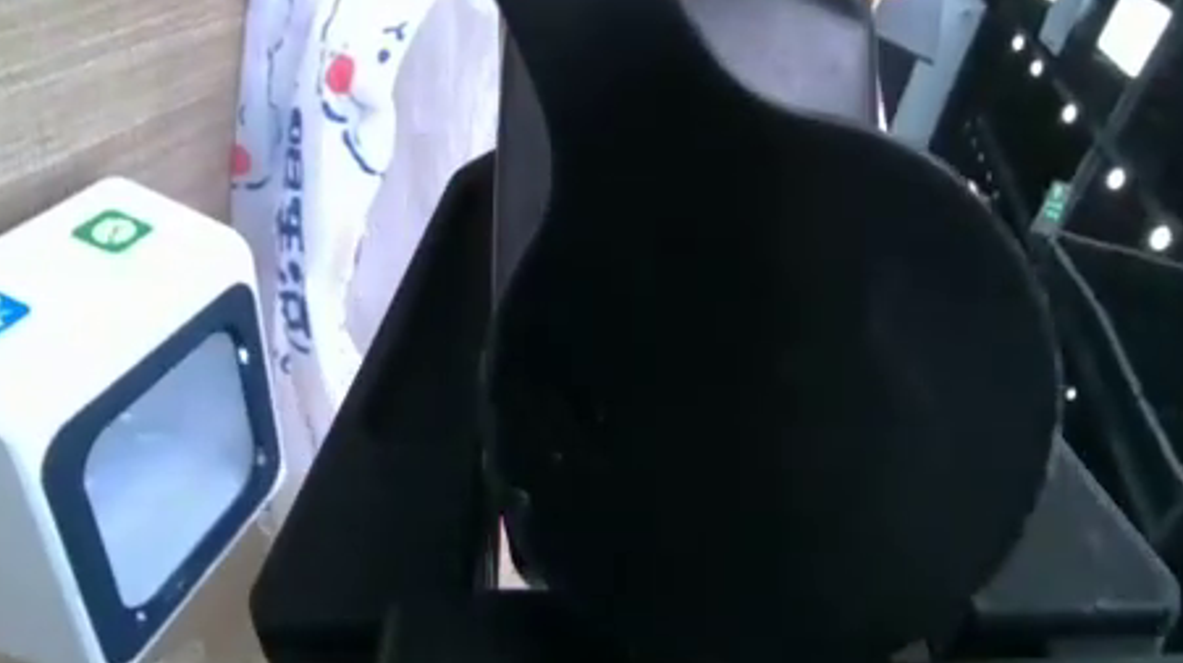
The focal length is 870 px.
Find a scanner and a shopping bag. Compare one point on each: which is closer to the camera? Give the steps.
Scanner: at (74, 410), depth ≈ 21.0 cm
Shopping bag: at (360, 69), depth ≈ 30.1 cm
Compare the depths: 21.0 < 30.1
Closer: scanner
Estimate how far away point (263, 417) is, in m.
0.298
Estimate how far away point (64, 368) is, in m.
0.213
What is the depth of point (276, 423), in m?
0.307
